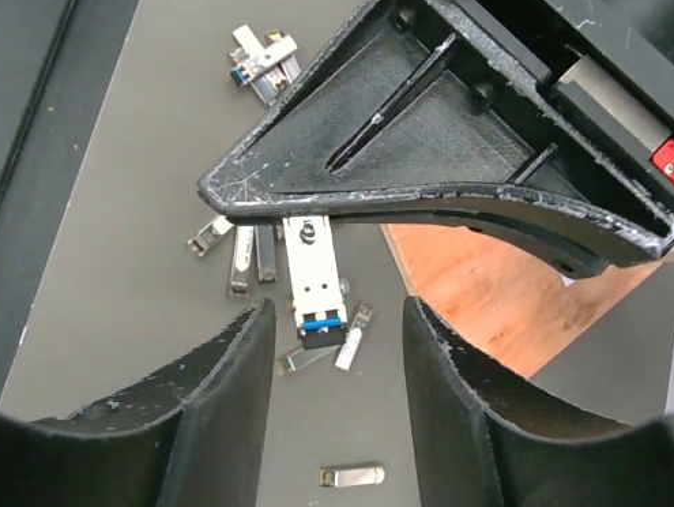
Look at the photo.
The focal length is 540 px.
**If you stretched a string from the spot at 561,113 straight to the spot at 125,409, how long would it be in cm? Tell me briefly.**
I'd say 11.7cm.

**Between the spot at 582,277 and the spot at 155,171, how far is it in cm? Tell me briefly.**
approx 30.8cm

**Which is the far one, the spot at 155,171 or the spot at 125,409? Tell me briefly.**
Farther: the spot at 155,171

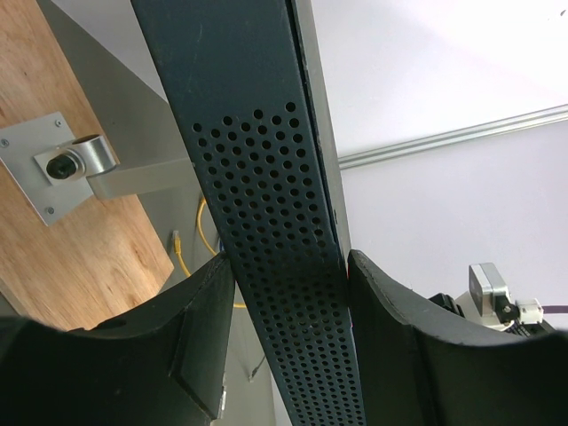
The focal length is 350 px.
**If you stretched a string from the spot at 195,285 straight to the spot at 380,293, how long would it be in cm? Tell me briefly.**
I'd say 5.3cm.

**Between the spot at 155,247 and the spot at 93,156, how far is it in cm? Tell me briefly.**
approx 20.6cm

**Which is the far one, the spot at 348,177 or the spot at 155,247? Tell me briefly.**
Farther: the spot at 348,177

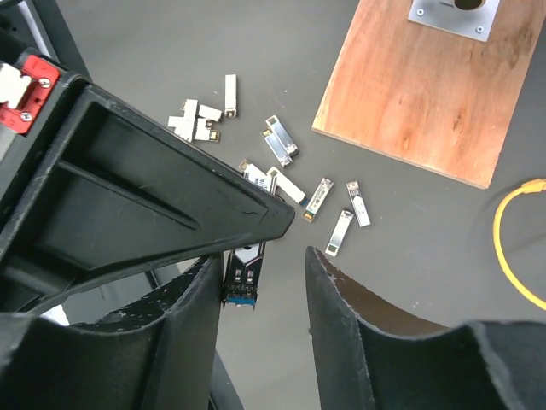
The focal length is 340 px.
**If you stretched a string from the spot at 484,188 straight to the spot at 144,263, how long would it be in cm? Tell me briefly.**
I'd say 41.1cm.

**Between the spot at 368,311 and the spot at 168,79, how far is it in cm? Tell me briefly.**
approx 44.3cm

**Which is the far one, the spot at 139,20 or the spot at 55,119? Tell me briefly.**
Farther: the spot at 139,20

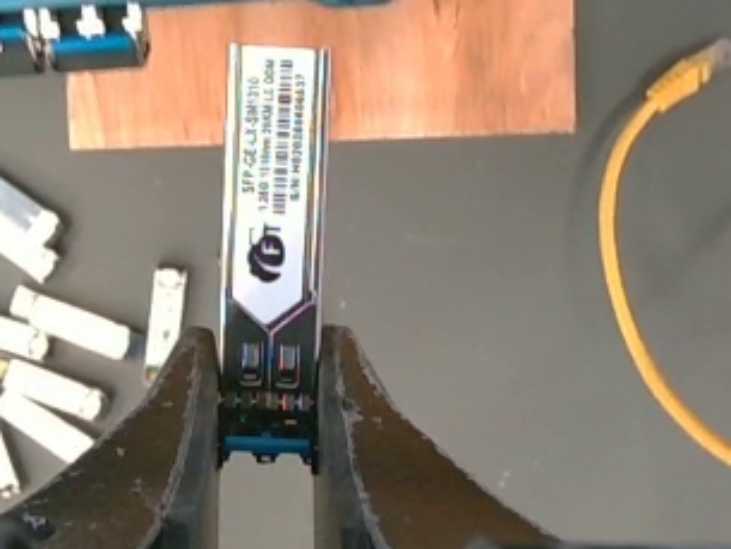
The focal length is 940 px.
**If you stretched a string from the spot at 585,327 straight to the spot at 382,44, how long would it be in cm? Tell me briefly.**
I'd say 15.8cm.

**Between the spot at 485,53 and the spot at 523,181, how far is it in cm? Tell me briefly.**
approx 6.0cm

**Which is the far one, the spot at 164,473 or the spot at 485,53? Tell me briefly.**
Farther: the spot at 485,53

